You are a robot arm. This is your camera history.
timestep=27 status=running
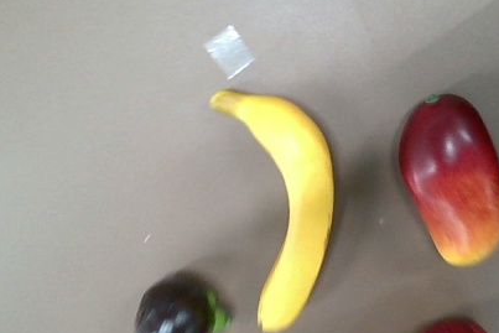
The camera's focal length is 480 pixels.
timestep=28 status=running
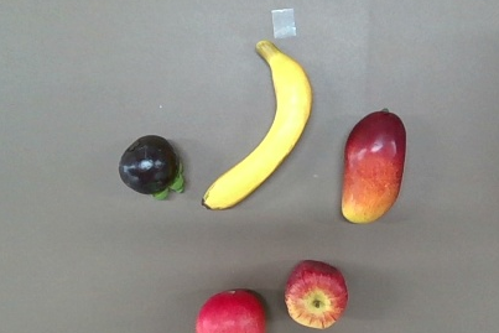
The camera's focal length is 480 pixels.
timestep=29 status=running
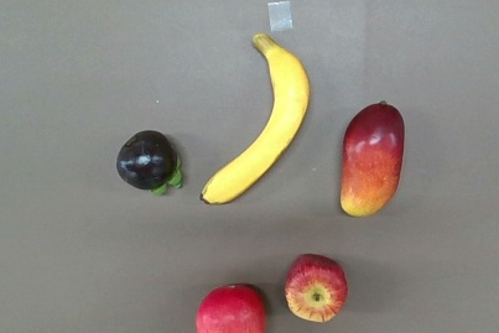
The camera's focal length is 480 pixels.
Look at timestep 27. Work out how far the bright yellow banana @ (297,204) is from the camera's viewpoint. 34.0 cm.
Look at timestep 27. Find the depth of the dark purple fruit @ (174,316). 35.2 cm.
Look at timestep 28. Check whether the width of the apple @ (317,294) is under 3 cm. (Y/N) N.
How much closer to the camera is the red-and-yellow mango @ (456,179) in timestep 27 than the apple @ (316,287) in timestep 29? 18.9 cm.
